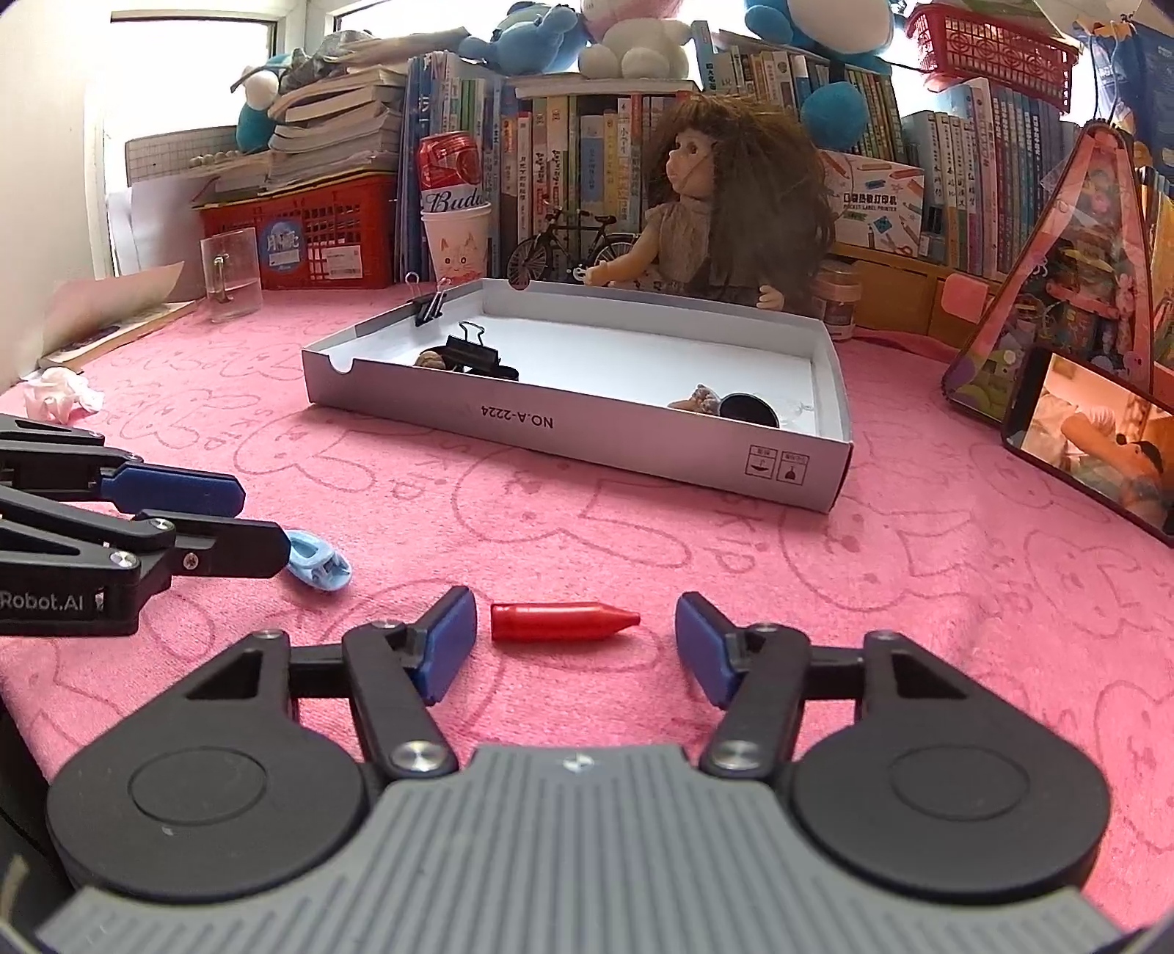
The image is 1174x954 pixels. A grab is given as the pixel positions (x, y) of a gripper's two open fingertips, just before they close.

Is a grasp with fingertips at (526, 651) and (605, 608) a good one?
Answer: No

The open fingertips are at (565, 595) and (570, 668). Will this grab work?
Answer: Yes

